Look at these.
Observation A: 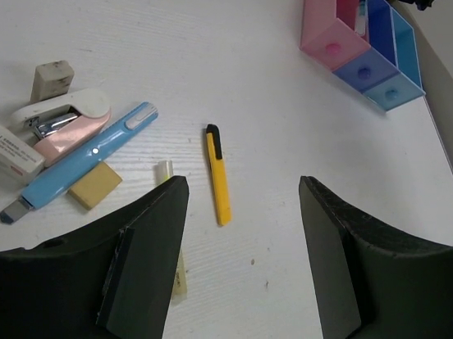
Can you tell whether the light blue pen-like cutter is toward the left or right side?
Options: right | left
left
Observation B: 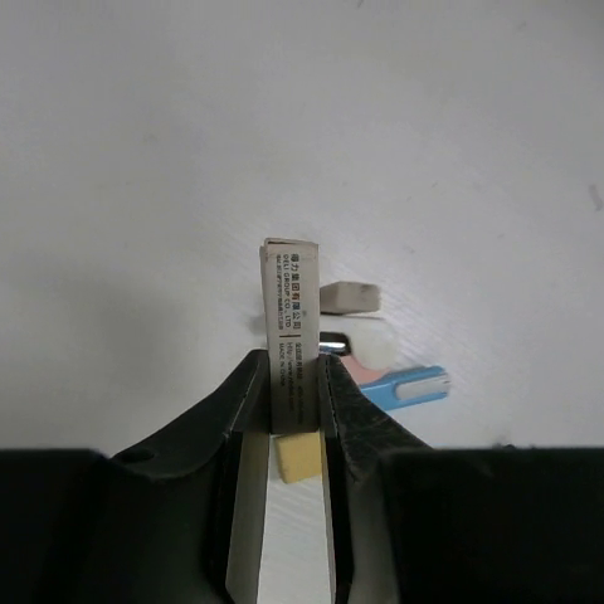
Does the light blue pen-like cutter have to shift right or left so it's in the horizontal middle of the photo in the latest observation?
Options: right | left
left
